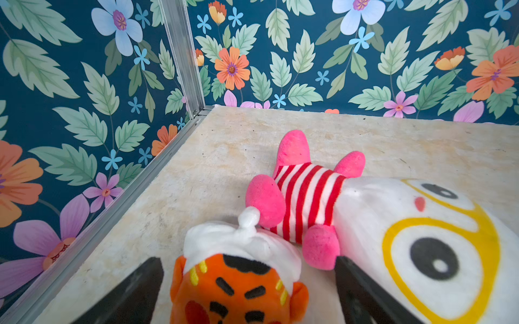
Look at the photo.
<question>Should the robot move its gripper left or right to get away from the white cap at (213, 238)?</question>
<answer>Right</answer>
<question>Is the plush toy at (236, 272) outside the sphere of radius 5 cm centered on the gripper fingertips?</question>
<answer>No</answer>
